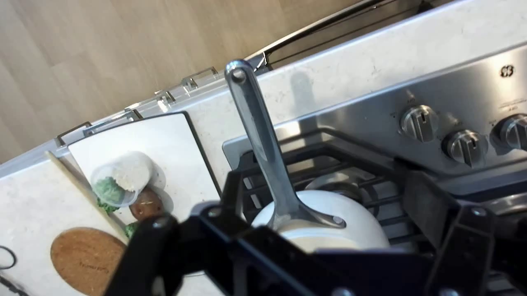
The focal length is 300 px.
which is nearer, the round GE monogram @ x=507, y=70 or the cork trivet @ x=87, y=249 Closer: the round GE monogram
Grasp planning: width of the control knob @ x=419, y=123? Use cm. The control knob @ x=419, y=123: about 4.7 cm.
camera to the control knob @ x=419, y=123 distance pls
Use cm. 38.1 cm.
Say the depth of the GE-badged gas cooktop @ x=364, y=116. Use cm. About 40.4 cm.
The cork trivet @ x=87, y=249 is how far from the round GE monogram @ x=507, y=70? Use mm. About 719 mm apart.
